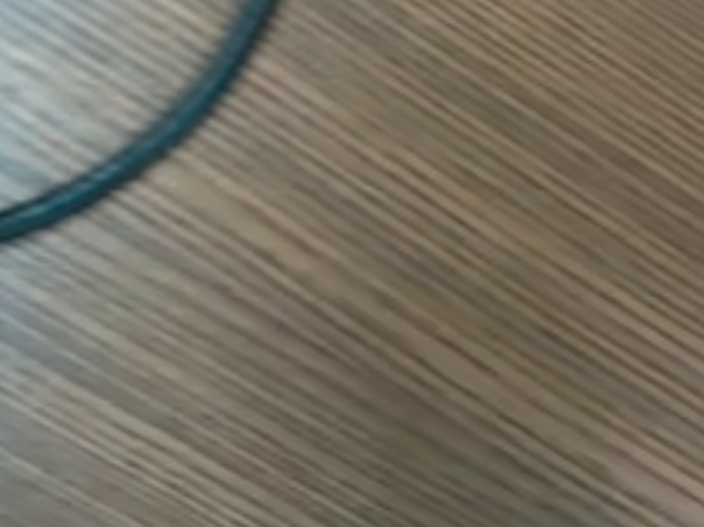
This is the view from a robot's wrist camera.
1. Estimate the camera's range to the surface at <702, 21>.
Its depth is about 218 millimeters.
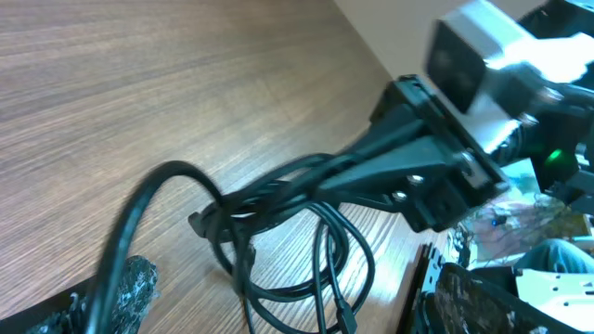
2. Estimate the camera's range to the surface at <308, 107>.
Its depth is about 564 millimeters.
